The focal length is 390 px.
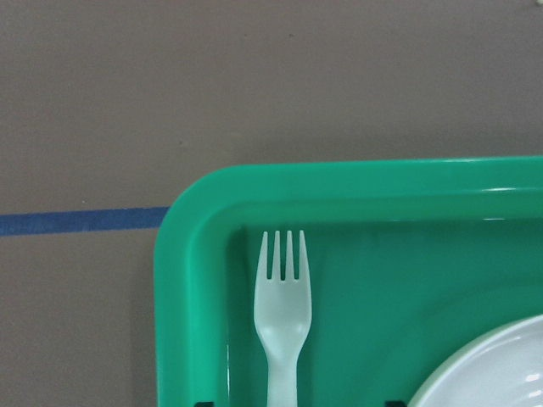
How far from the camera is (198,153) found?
18.4cm

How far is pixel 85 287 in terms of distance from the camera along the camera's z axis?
183 mm

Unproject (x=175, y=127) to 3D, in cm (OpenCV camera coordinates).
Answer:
(-4.5, -3.6, 18.4)

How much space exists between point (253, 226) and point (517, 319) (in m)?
0.130

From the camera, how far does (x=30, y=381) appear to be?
0.183 metres

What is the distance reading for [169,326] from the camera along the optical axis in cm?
15.1

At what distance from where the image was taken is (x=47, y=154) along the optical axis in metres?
0.184

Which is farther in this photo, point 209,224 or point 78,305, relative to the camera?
point 78,305

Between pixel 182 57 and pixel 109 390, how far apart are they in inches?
6.28

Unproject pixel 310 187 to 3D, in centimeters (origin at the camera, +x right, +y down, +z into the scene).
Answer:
(1.5, -0.7, 15.0)

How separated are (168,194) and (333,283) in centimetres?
8.7

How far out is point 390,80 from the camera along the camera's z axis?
0.185 m

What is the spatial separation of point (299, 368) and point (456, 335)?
0.074 metres

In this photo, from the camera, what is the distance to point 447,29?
18.5 cm

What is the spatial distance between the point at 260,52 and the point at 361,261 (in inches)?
4.26

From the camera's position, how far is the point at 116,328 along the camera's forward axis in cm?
18.3

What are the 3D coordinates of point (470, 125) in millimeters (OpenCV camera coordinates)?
(94, -38, 185)

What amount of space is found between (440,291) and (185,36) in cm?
16.8

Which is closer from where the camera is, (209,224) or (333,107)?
(209,224)

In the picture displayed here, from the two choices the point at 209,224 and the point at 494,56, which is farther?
the point at 494,56

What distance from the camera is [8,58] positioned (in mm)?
184
